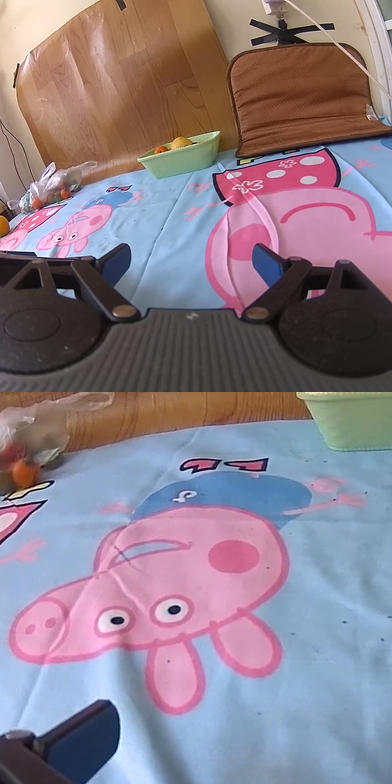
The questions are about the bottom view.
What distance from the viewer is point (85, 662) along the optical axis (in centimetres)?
22.1

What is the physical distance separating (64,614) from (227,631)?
9.9 centimetres

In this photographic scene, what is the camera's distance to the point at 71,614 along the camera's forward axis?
257mm

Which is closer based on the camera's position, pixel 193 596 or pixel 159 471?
pixel 193 596

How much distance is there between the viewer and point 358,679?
6.78 inches

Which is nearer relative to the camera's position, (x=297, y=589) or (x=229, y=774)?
(x=229, y=774)

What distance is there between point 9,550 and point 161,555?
0.473 feet

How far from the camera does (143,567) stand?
0.913 feet

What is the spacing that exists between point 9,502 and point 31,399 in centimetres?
22.0

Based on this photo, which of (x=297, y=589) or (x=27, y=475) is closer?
(x=297, y=589)

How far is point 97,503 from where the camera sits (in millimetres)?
377

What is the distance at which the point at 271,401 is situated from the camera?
19.42 inches

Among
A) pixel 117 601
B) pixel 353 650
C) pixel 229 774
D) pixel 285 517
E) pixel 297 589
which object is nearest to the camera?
pixel 229 774

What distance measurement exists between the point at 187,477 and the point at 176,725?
24.3 cm

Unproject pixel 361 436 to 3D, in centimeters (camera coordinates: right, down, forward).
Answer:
(12.6, -12.0, 34.0)

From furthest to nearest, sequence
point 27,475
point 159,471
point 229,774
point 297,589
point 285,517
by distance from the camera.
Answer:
point 27,475, point 159,471, point 285,517, point 297,589, point 229,774

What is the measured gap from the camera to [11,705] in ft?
0.69

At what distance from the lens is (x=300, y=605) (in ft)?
0.70

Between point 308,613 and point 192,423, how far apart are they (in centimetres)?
37.0

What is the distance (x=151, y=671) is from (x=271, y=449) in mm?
251

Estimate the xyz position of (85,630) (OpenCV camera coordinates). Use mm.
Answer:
(-58, 22, 242)

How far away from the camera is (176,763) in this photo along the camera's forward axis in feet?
0.54

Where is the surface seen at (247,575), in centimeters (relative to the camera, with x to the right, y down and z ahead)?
(2.6, -0.7, 24.4)
